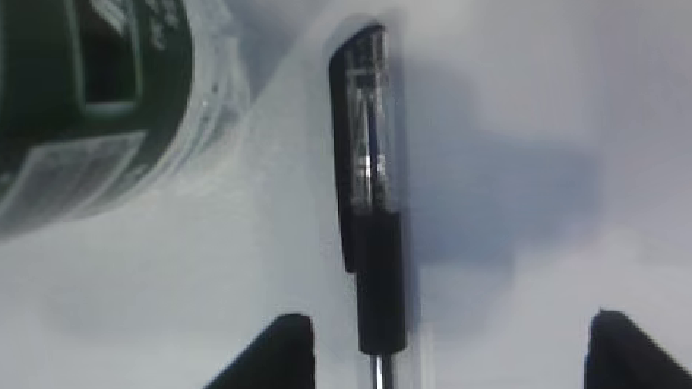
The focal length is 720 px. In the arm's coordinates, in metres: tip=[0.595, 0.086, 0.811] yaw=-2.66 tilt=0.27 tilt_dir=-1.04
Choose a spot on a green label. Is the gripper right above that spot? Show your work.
Green label: pixel (72, 68)
Going straight down, the gripper lands at: (450, 298)
Offset right in the picture ~ -0.044 m
Offset up in the picture ~ 0.047 m
Picture right, in the arm's axes = (cos(yaw), sin(yaw)) = (cos(-2.66), sin(-2.66)) = (-0.886, -0.463)
Picture up, in the arm's axes = (-sin(yaw), cos(yaw)) = (0.463, -0.886)
Move = offset right * picture right + offset up * picture up = -0.044 * (-0.886, -0.463) + 0.047 * (0.463, -0.886) = (0.061, -0.021) m
Goal = tip + move = (0.595, 0.086) + (0.061, -0.021) = (0.656, 0.065) m
Length of the move = sqrt(0.061**2 + (-0.021)**2) = 0.065 m
Lined up (within 0.02 m)? 0.065 >= 0.02, so no
